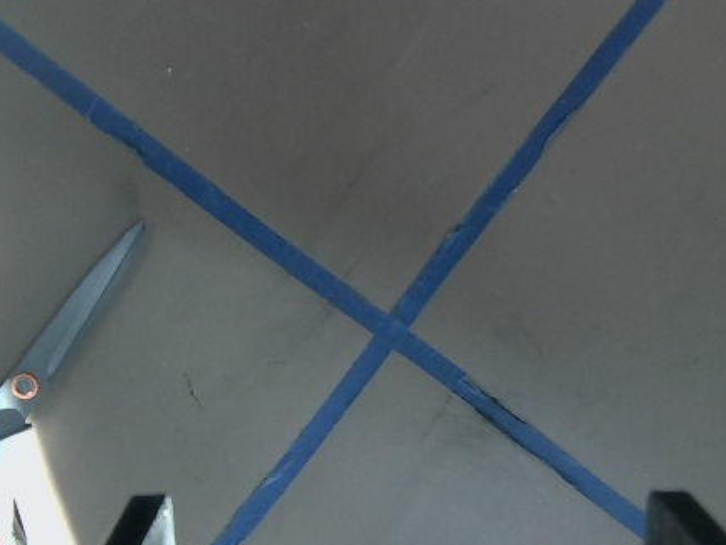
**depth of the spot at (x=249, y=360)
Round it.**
13 inches

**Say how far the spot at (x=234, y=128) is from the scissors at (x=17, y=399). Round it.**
5 inches

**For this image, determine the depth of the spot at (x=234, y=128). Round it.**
12 inches

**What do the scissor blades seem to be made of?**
Metal

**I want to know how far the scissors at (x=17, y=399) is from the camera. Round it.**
12 inches

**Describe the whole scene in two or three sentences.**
A grey surface is marked with two long blue strips that cross in an X. Part of a pair of scissors, with a copper-coloured ring at the pivot, lies at the left edge. Dark gripper fingertips show at the bottom left and bottom right, and there is a bright white area in the bottom left corner.

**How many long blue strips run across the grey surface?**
Two

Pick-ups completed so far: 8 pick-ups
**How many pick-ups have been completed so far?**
8 pick-ups

